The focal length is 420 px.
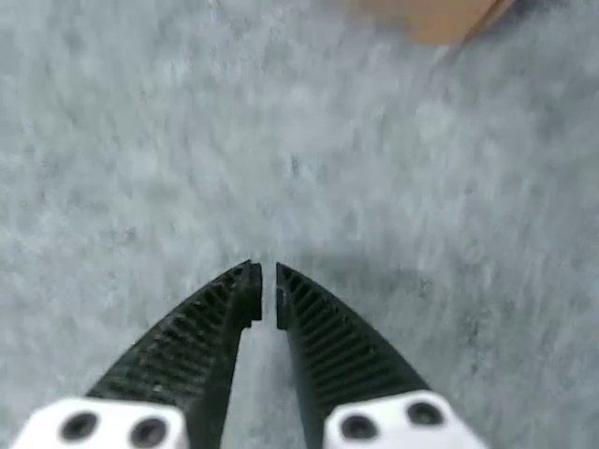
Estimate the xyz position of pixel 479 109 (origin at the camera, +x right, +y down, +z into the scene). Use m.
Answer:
(0.071, -0.041, 0.162)

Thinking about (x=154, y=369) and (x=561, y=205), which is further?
(x=561, y=205)

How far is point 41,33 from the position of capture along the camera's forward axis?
172 millimetres

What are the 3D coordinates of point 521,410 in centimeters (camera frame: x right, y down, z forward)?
(7.9, 6.6, 14.8)

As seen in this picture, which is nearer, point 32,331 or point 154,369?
point 154,369

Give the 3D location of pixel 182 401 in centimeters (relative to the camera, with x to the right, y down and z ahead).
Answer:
(-2.2, 3.6, 8.4)

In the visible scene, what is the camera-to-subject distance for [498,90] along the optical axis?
162 mm

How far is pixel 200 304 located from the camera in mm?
113

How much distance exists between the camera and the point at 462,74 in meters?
0.164

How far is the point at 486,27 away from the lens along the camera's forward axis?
16.6 cm

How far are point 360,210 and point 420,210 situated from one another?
0.022 m

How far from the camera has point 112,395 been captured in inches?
3.34

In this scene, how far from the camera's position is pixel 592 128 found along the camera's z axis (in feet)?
0.528

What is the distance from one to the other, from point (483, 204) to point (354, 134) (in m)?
0.054

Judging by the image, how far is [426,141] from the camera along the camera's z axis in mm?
161

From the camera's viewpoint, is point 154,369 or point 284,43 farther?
point 284,43

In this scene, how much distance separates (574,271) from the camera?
0.505 ft

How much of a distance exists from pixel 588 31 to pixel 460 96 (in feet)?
0.190

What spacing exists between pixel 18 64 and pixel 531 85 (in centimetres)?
20.1

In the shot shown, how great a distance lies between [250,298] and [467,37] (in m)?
0.129

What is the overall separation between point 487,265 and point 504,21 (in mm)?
95
